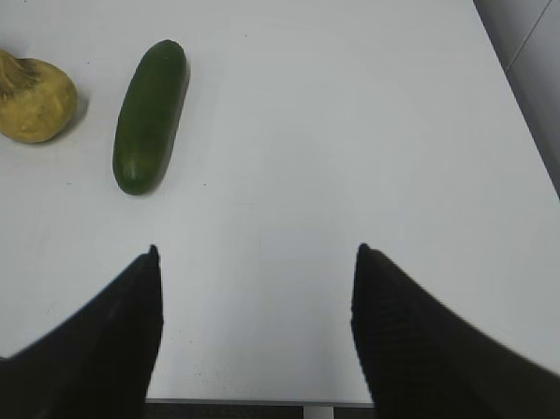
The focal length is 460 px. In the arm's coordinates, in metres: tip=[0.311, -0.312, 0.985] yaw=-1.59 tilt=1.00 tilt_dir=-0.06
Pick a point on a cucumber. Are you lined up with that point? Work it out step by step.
Cucumber: at (150, 114)
Where the gripper would land if it went straight down: (231, 394)
Error right in the image: about -0.076 m
Error up in the image: about 0.219 m
Image right, in the arm's axes = (cos(yaw), sin(yaw)) = (cos(-1.59), sin(-1.59)) = (-0.019, -1.000)
Image up, in the arm's axes = (-sin(yaw), cos(yaw)) = (1.000, -0.019)
Move = error right * image right + error up * image up = -0.076 * (-0.019, -1.000) + 0.219 * (1.000, -0.019) = (0.220, 0.072) m
Goal = tip + move = (0.311, -0.312) + (0.220, 0.072) = (0.531, -0.240) m
Distance to move = sqrt(0.220^2 + 0.072^2) = 0.231 m
Lined up (within 0.02 m)? 0.231 >= 0.02, so no
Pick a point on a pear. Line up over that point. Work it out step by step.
Pear: at (31, 96)
Where the gripper would land if it went straight down: (231, 394)
Error right in the image: about -0.172 m
Error up in the image: about 0.222 m
Image right, in the arm's axes = (cos(yaw), sin(yaw)) = (cos(-1.59), sin(-1.59)) = (-0.019, -1.000)
Image up, in the arm's axes = (-sin(yaw), cos(yaw)) = (1.000, -0.019)
Move = error right * image right + error up * image up = -0.172 * (-0.019, -1.000) + 0.222 * (1.000, -0.019) = (0.225, 0.168) m
Goal = tip + move = (0.311, -0.312) + (0.225, 0.168) = (0.536, -0.144) m
Distance to move = sqrt(0.225^2 + 0.168^2) = 0.281 m
Lined up to begin with (within 0.02 m)? 0.281 >= 0.02, so no
